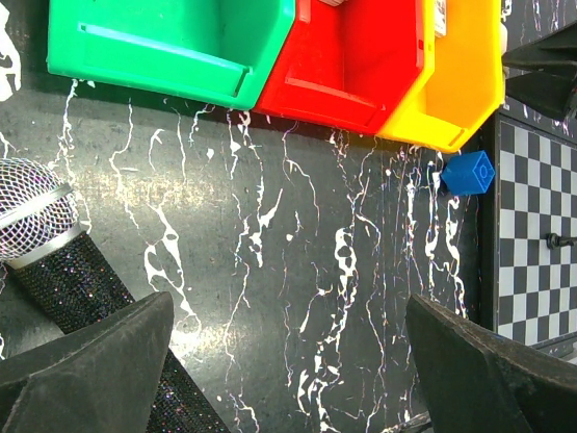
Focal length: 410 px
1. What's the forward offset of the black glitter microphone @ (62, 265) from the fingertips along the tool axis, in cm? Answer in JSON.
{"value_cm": 4.0}
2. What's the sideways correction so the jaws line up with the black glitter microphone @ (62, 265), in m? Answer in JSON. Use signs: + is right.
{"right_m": -0.112}
